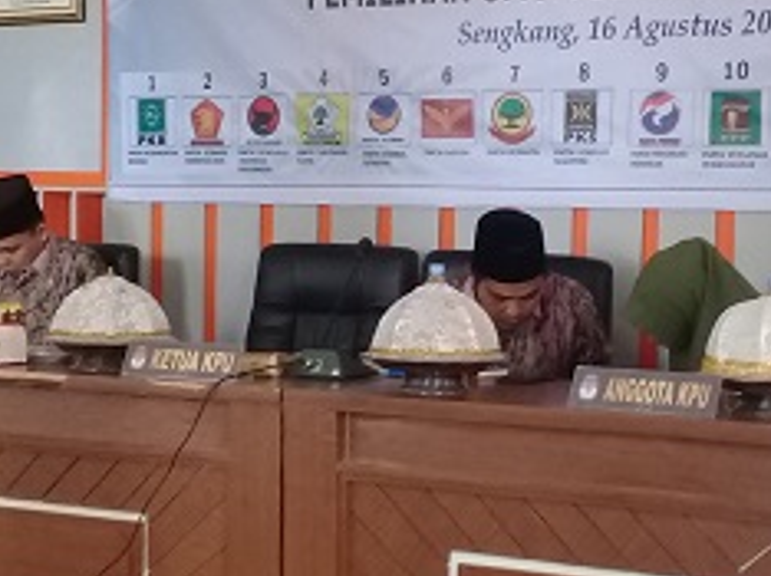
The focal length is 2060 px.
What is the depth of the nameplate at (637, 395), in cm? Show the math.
Endpoints: (570, 385), (722, 397)
True span ≈ 27.2 cm
Span in the image = √((722 − 570)² + (397 − 385)²) = 152 px
Depth = focal length × true span / span in the image = 2060 × 27.2 / 152 = 368.6 cm
